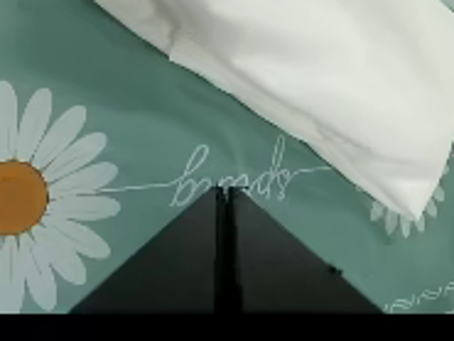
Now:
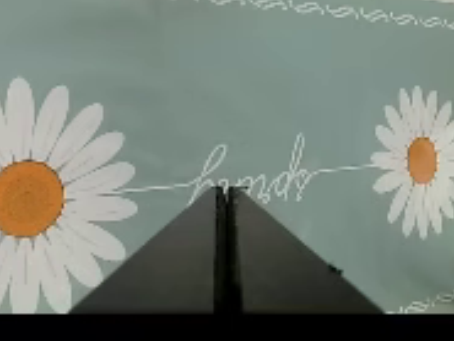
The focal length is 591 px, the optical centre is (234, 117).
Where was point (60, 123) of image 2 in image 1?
[43, 126]
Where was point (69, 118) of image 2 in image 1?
[52, 121]
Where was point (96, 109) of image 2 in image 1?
[79, 111]
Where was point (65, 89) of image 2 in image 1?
[47, 92]
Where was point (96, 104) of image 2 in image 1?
[79, 106]
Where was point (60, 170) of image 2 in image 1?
[43, 170]
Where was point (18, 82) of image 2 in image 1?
[1, 84]
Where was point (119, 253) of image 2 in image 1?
[103, 251]
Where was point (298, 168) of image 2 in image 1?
[279, 168]
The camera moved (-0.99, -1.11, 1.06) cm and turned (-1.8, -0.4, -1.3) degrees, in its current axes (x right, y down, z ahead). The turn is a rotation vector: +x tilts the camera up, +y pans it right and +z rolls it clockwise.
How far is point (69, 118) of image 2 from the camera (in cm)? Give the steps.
Match in image 1: (52, 121)
Lens distortion: small
Corrected for the turn = (52, 121) rotated by (1.8, 0.4, 1.3) degrees = (57, 98)
Disparity in y = 98 - 118 = -20 px
Pixels from centre = 98 - 117 = -19 px
Depth = (focal length · move down - pixels from centre · move ahead) / disparity = (591 · (-1.11) - (-19) · 1.06) / (-20) = (-656.01 - (-20.14)) / (-20) = -635.87 / (-20) = 31.8 cm
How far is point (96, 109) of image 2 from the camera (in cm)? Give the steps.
Match in image 1: (79, 111)
Lens distortion: small
Corrected for the turn = (79, 111) rotated by (1.8, 0.4, 1.3) degrees = (84, 89)
Disparity in y = 89 - 109 = -20 px
Pixels from centre = 89 - 117 = -28 px
Depth = (focal length · move down - pixels from centre · move ahead) / disparity = (591 · (-1.11) - (-28) · 1.06) / (-20) = (-656.01 - (-29.68)) / (-20) = -626.33 / (-20) = 31.3 cm
